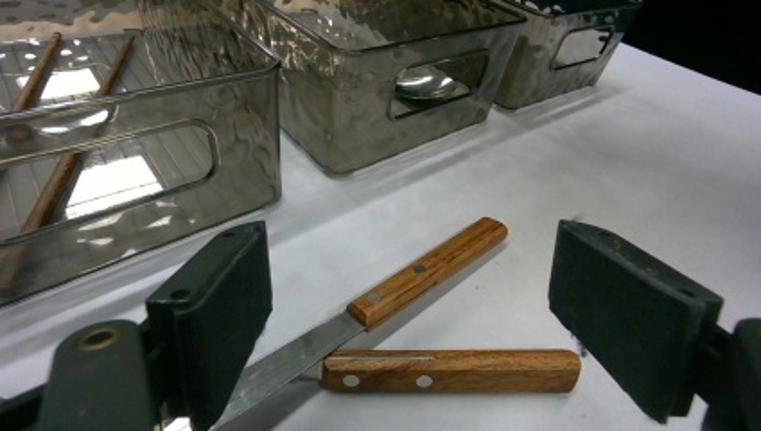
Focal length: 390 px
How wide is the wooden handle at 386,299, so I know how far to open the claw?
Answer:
The wooden handle at 386,299 measures 1.3 cm across.
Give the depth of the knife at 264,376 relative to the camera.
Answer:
The picture puts the knife at 264,376 at a depth of 13.2 cm.
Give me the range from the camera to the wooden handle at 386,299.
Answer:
The z-distance from the camera to the wooden handle at 386,299 is 15.9 cm.
